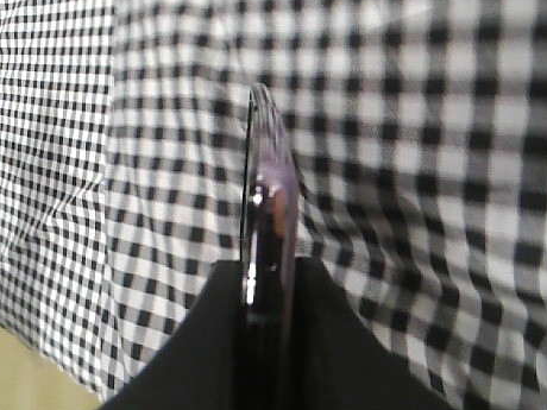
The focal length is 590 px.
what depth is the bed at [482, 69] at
Approximately 8.9 inches.
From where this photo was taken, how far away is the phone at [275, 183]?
Around 4.6 inches.
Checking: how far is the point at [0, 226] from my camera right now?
The point at [0, 226] sits about 29.4 inches away.
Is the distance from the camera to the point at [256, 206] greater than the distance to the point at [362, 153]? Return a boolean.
False
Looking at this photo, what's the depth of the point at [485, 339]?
That's 9.6 inches.
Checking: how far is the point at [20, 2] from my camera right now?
Around 29.7 inches.
